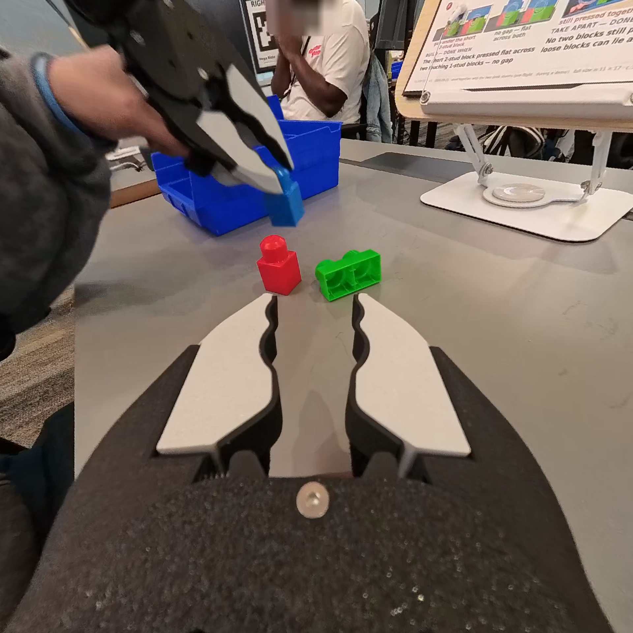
Could you figure out which of pixel (331,76) and pixel (248,612) is farther away? pixel (331,76)
Kindly provide the distance between pixel (248,612) and pixel (165,296). Report lengths in inches. No need to be exact. Leave out the unit. 13
Guess how far pixel (578,527) is from the lens. Report lengths in inches. No need to be exact. Leave out the unit. 5
In the actual world, pixel (480,312) is how far from pixel (331,76)? Report lengths in inches. No need to be exact. Leave out the unit. 53
How far from the camera would you say pixel (7,617) is? Report lengths in inches. No need to be exact. Leave out the unit. 7
How far into the scene is pixel (480,312), counting from the camera? Report lengths in inches. No need to be exact. Leave out the unit. 9
is the camera less than 23 inches away from pixel (336,313) Yes
From where this photo was taken, how far away is pixel (165,296)? Report lengths in inches. No need to be exact. Leave out the unit. 13
